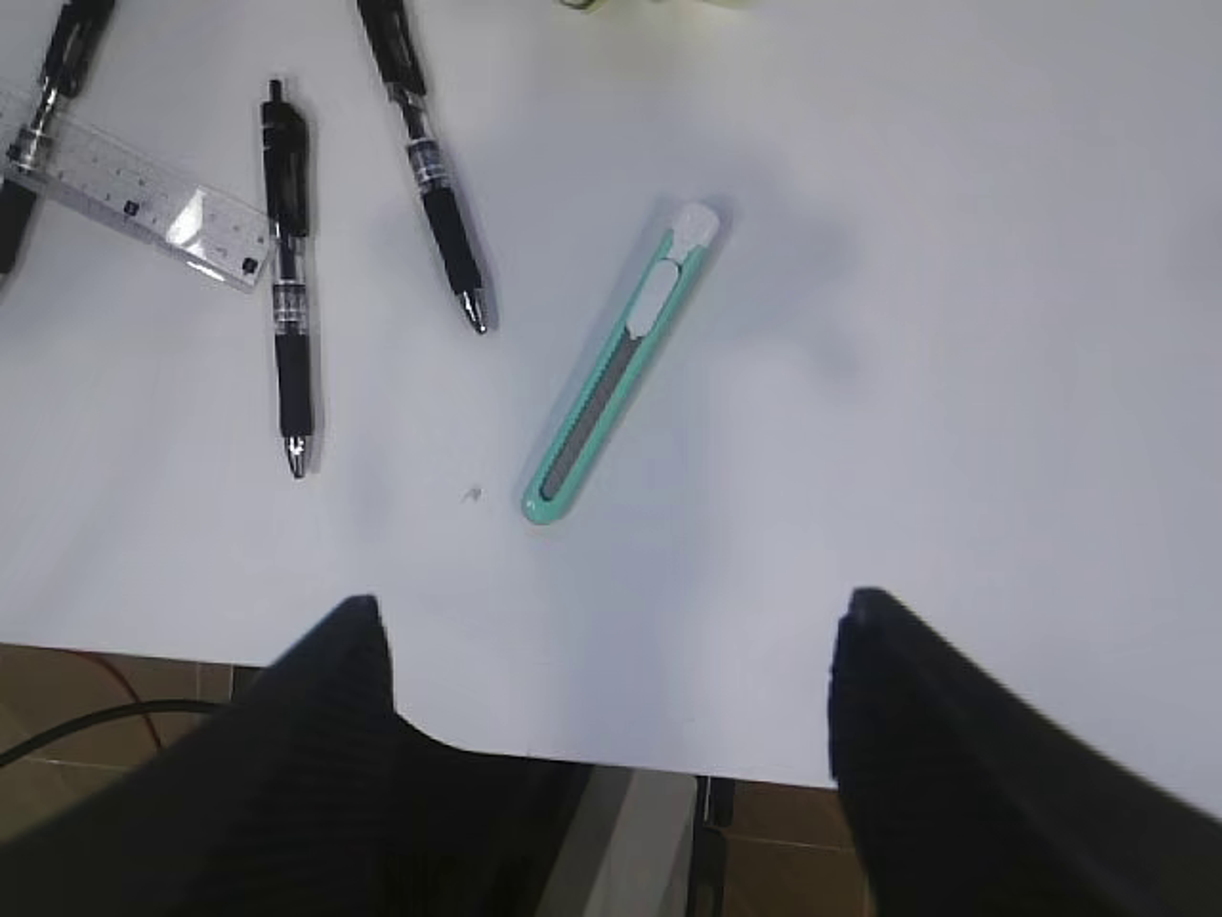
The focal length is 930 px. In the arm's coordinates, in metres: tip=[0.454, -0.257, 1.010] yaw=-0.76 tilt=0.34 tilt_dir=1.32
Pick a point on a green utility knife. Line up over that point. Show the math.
Green utility knife: pixel (673, 272)
Where the gripper would land: (699, 415)
Gap right in the picture ≈ -0.010 m
Gap up in the picture ≈ 0.051 m
Picture right, in the arm's axes = (cos(yaw), sin(yaw)) = (cos(-0.76), sin(-0.76)) = (0.725, -0.689)
Picture up, in the arm's axes = (-sin(yaw), cos(yaw)) = (0.689, 0.725)
Move = gap right * picture right + gap up * picture up = -0.010 * (0.725, -0.689) + 0.051 * (0.689, 0.725) = (0.028, 0.044) m
Goal = tip + move = (0.454, -0.257) + (0.028, 0.044) = (0.482, -0.213) m
Distance to move = sqrt(0.028^2 + 0.044^2) = 0.052 m
Lined up before the move (within 0.02 m)? 0.052 >= 0.02, so no
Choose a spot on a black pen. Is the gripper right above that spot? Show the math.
Black pen: pixel (65, 81)
Where the gripper would land: (699, 415)
Gap right in the picture ≈ -0.244 m
Gap up in the picture ≈ 0.125 m
Picture right, in the arm's axes = (cos(yaw), sin(yaw)) = (cos(-0.76), sin(-0.76)) = (0.725, -0.689)
Picture up, in the arm's axes = (-sin(yaw), cos(yaw)) = (0.689, 0.725)
Move = gap right * picture right + gap up * picture up = -0.244 * (0.725, -0.689) + 0.125 * (0.689, 0.725) = (-0.091, 0.259) m
Goal = tip + move = (0.454, -0.257) + (-0.091, 0.259) = (0.363, 0.002) m
Distance to move = sqrt((-0.091)^2 + 0.259^2) = 0.275 m
Lined up (within 0.02 m)? 0.275 >= 0.02, so no
